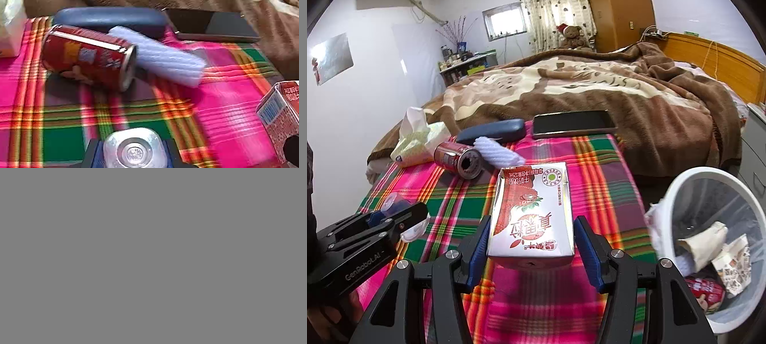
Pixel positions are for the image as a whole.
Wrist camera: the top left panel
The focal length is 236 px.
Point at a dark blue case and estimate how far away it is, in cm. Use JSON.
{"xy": [107, 18], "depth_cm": 28.0}
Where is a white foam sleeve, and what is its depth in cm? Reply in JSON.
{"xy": [159, 59], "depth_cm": 23.4}
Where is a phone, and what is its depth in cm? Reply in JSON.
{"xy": [213, 27], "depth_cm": 33.4}
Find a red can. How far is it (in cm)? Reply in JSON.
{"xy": [89, 59], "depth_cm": 20.0}
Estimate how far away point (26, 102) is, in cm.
20.8
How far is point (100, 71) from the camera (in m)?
0.20
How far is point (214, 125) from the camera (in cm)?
21.0
